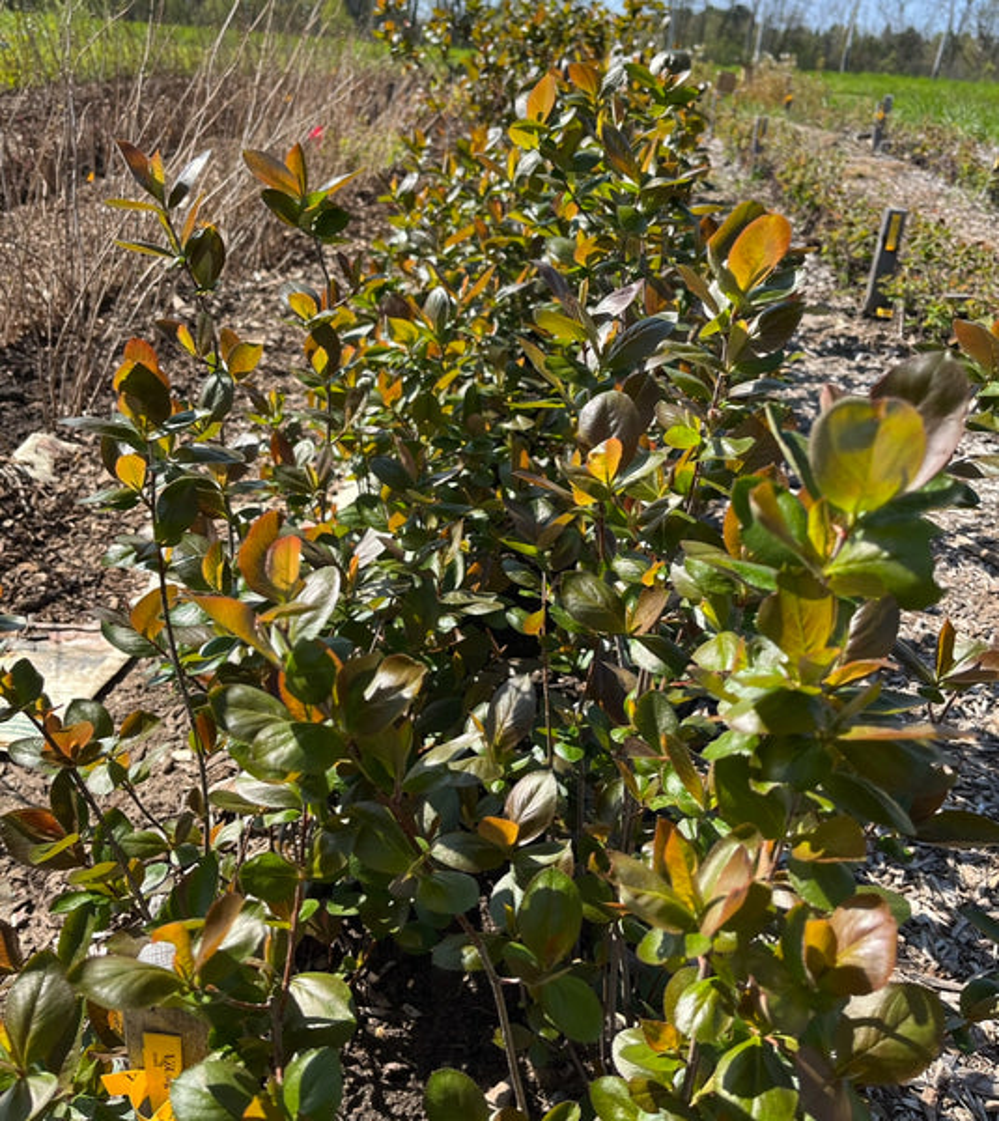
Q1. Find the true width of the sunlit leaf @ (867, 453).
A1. 0.04 m

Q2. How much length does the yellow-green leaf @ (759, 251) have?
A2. 0.04 m

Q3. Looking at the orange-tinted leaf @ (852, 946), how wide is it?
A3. 0.04 m

